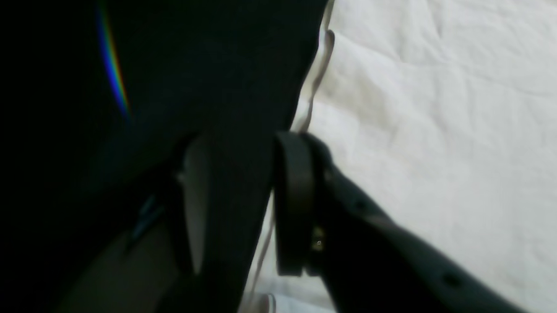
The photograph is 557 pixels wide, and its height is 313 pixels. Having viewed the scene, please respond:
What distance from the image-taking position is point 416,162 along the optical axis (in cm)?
24.2

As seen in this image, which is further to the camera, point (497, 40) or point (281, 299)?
point (497, 40)

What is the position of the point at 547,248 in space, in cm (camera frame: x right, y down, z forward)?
(19.1, 6.7, 25.3)

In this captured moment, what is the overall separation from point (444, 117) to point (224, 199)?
16.7 centimetres

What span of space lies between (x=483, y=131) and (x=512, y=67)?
6.0cm

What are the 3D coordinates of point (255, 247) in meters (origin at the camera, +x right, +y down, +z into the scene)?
(-0.015, 0.056, 0.207)

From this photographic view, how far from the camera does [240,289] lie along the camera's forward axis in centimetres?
19.8

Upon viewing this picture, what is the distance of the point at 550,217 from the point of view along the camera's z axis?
0.26 metres

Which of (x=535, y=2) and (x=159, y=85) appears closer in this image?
(x=159, y=85)

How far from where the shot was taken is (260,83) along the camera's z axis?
0.23m

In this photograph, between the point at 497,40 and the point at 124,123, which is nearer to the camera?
the point at 124,123

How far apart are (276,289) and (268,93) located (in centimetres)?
12.5

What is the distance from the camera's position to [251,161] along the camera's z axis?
0.21m

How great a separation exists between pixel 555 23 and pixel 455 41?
0.319ft

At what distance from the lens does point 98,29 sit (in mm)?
207

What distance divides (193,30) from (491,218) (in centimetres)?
24.2

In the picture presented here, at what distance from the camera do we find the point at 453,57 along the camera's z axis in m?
0.26

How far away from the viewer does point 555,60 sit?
28.6 centimetres

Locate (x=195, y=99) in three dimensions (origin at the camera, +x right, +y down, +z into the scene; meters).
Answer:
(-0.054, -0.036, 0.213)

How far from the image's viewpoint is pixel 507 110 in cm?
26.7
